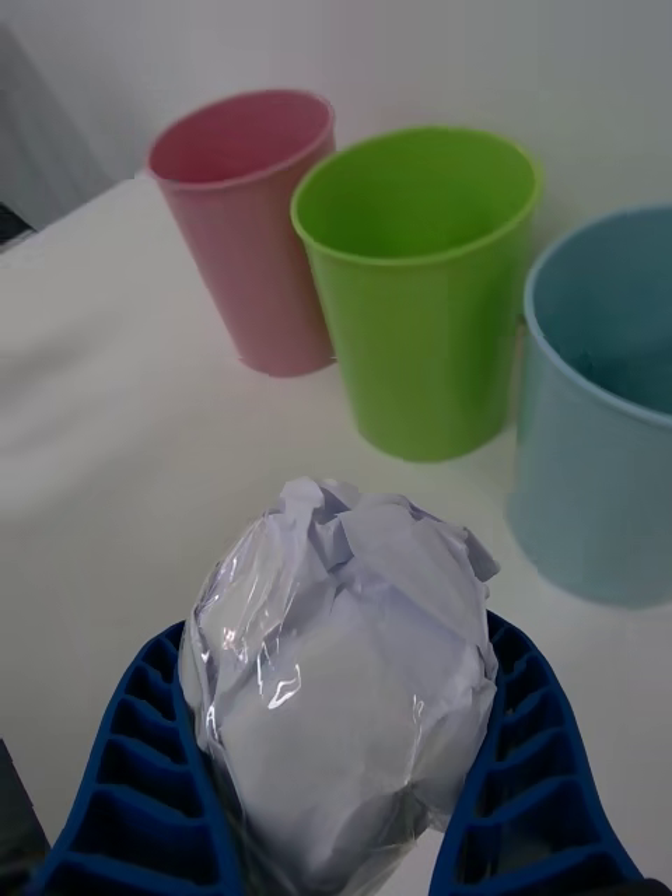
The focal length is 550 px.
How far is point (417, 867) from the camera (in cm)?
33.0
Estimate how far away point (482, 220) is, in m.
0.44
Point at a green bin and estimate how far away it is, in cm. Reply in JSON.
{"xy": [419, 269], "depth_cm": 31.9}
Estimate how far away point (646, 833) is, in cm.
32.0
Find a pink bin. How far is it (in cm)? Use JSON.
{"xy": [234, 249], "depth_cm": 46.5}
